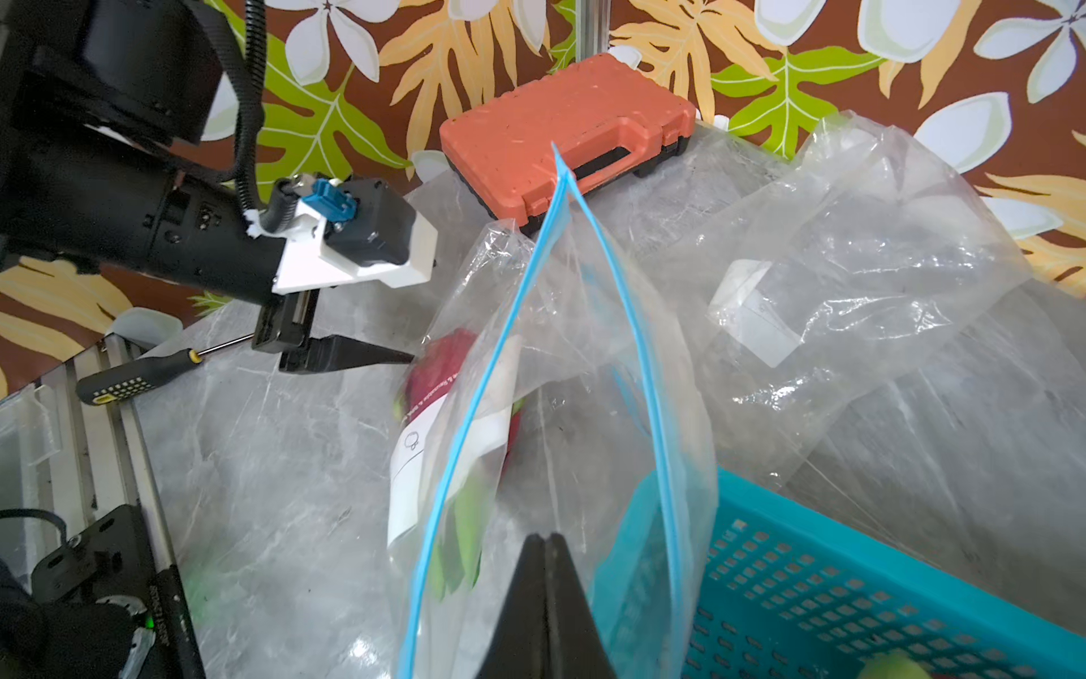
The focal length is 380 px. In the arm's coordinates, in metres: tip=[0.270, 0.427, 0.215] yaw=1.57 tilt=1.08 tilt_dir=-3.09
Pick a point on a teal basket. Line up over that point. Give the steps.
Teal basket: at (816, 600)
Spot straight below the gripper: (567, 599)
Offset right in the picture ≈ 0.137 m
Offset up in the picture ≈ -0.001 m
Picture right, in the arm's axes = (cos(yaw), sin(yaw)) = (cos(1.57), sin(1.57)) = (0.001, 1.000)
Picture up, in the arm's axes = (-sin(yaw), cos(yaw)) = (-1.000, 0.001)
Move = offset right × picture right + offset up × picture up = 0.137 × (0.001, 1.000) + (-0.001) × (-1.000, 0.001) = (0.001, 0.137) m
New position = tip + move = (0.270, 0.427) + (0.001, 0.137) = (0.271, 0.564) m
Distance to move = √(0.001² + 0.137²) = 0.137 m
Already lined up (within 0.02 m)? 0.137 ≥ 0.02, so no
